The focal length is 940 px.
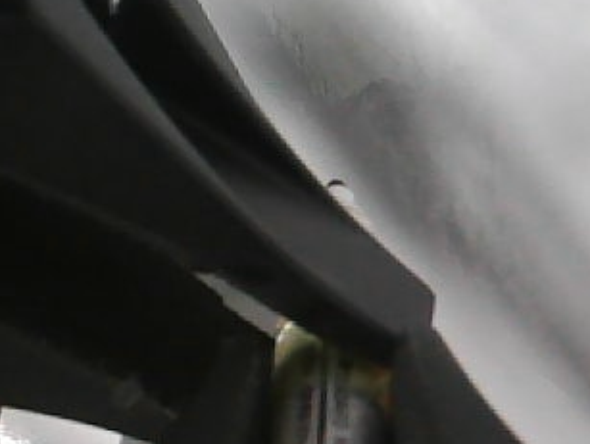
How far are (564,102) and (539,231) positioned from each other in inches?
1.48

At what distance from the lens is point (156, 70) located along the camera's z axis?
13.5 cm

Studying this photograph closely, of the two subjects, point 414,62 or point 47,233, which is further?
point 414,62

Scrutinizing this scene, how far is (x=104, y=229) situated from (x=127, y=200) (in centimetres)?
2.6

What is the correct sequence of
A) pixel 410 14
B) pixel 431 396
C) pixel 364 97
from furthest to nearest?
pixel 364 97, pixel 410 14, pixel 431 396

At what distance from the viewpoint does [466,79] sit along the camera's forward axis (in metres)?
0.284

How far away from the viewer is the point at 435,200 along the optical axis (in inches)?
12.03

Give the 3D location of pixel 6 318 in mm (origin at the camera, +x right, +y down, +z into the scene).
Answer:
(-36, 12, 122)

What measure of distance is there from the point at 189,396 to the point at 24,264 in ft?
0.091

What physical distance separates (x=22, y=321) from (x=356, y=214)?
24.0 cm

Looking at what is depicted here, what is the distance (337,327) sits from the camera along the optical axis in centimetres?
11.7

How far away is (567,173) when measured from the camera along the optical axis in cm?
24.7

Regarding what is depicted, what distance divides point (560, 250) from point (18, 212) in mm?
165

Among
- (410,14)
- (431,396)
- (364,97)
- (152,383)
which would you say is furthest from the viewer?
(364,97)

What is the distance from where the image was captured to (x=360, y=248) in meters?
0.131

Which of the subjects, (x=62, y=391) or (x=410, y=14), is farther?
(x=410, y=14)

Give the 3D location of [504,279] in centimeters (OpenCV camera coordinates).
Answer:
(6.2, 1.7, 27.6)

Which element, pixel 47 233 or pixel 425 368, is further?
pixel 47 233

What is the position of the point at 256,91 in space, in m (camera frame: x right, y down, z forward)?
(-0.018, -0.060, 0.430)

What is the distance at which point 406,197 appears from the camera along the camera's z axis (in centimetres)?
32.1

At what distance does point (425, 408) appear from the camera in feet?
0.313

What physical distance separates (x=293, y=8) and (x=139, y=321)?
0.929 ft

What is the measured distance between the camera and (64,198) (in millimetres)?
112
